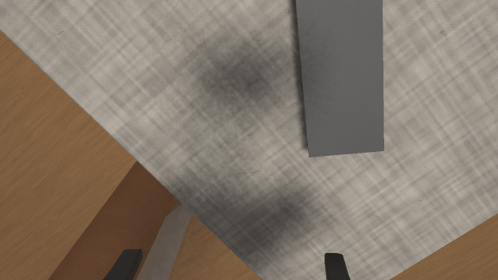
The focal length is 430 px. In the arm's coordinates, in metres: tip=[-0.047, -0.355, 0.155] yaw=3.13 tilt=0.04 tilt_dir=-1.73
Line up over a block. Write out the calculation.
Block: at (341, 55)
Where the gripper would land: (257, 121)
Offset right in the image ≈ 0.047 m
Offset up in the image ≈ 0.051 m
Image right, in the arm's axes = (cos(yaw), sin(yaw)) = (cos(3.13), sin(3.13)) = (-1.000, 0.012)
Image up, in the arm's axes = (-sin(yaw), cos(yaw)) = (-0.012, -1.000)
Move = offset right × image right + offset up × image up = 0.047 × (-1.000, 0.012) + 0.051 × (-0.012, -1.000) = (-0.048, -0.050) m
New position = tip + move = (-0.047, -0.355) + (-0.048, -0.050) = (-0.095, -0.405) m
Distance to move = √((-0.048)² + (-0.050)²) = 0.069 m
Lined up to begin with (within 0.02 m)? 0.069 ≥ 0.02, so no
